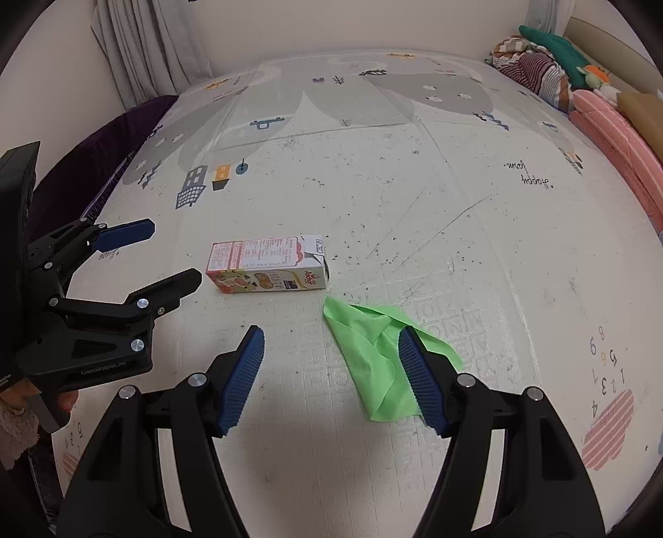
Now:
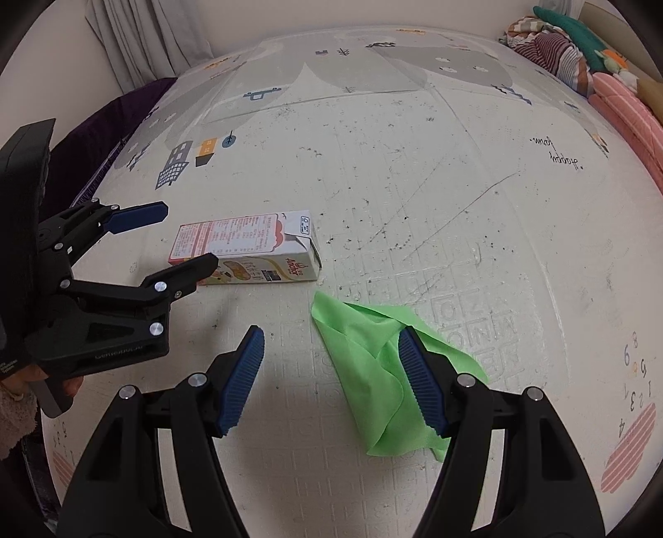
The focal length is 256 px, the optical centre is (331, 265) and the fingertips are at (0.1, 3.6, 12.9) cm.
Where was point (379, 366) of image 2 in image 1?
[376, 351]
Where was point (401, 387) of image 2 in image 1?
[394, 366]
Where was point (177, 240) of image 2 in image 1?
[212, 255]
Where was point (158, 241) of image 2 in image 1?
[184, 256]
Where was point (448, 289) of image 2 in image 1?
[427, 293]
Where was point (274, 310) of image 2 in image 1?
[292, 312]
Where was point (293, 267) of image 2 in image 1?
[309, 277]
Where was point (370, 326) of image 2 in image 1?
[369, 320]
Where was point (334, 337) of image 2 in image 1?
[342, 330]
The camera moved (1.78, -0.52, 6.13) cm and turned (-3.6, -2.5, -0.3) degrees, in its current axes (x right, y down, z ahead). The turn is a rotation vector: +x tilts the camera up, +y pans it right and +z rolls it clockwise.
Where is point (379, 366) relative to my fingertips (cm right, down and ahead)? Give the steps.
Match in image 1: (376, 351)
Lens distortion: small
Without the rotation = (376, 351) rotated by (3.6, 2.5, 0.3) degrees = (386, 334)
Parallax in y = 334 - 366 = -32 px
Pixels from centre = 334 - 265 = 69 px
Depth = (focal length * move down - pixels from centre * move ahead) / parallax = (256 * (-0.52) - 69 * 6.13) / (-32) = (-133.12 - 422.97) / (-32) = -556.09 / (-32) = 17.4 cm
Right of the camera ≈ 3.5 cm
Down from the camera ≈ 7.3 cm
From the fingertips = (right, down, depth) - fingertips = (3.5, 7.3, 17.4) - (0.1, 3.6, 12.9) = (3.4, 3.7, 4.5) cm
Would the fingertips close on that exact spot? no
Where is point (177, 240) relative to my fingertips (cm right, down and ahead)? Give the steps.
Match in image 1: (212, 255)
Lens distortion: too large to triangulate
Estimated depth ≈ 18.8 cm
Right of the camera ≈ -13.0 cm
Down from the camera ≈ -2.2 cm
From the fingertips = (right, down, depth) - fingertips = (-13.0, -2.2, 18.8) - (0.1, 3.6, 12.9) = (-13.1, -5.8, 5.9) cm
Would the fingertips close on that exact spot? no
